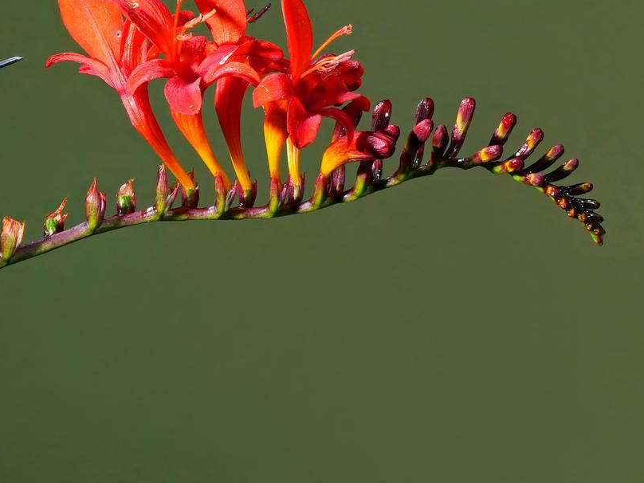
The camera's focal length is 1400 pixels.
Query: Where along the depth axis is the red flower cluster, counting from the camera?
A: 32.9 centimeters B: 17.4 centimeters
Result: A
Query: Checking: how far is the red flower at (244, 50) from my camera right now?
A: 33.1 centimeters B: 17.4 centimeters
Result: A
